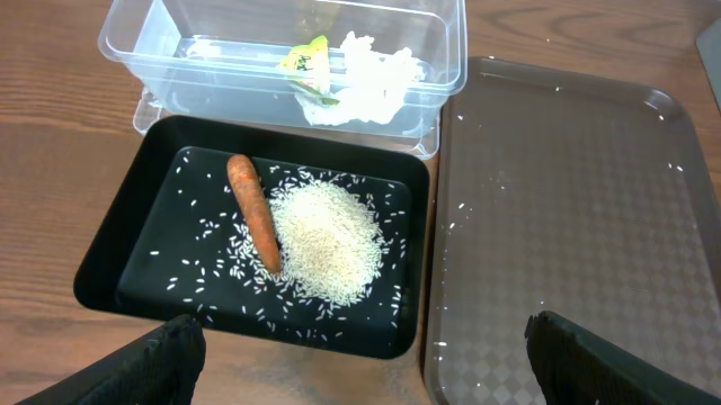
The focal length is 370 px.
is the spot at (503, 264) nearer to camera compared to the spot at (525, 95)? yes
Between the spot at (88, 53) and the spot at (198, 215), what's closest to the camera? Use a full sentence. Comparing the spot at (88, 53) and the spot at (198, 215), the smaller distance from the camera belongs to the spot at (198, 215).
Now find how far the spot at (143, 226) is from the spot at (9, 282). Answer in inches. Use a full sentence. The distance of the spot at (9, 282) from the spot at (143, 226) is about 4.5 in.
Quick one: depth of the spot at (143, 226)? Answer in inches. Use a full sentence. Seen from the camera, the spot at (143, 226) lies at a depth of 13.4 in.
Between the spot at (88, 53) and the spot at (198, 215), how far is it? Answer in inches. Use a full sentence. distance from the spot at (198, 215) to the spot at (88, 53) is roughly 10.4 in
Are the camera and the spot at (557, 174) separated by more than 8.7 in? yes
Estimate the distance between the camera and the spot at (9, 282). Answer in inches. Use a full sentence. The spot at (9, 282) lies at roughly 12.4 in from the camera.
